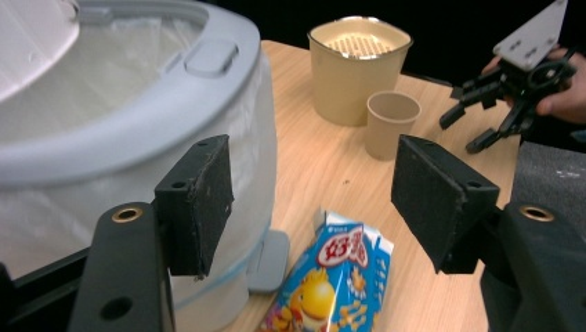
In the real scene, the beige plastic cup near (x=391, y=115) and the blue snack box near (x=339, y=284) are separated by 290 mm, point to point.
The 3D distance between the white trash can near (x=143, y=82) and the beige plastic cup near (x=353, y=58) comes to 279 mm.
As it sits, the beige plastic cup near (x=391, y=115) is 81 mm tall.
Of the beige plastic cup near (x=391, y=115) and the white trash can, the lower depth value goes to the white trash can.
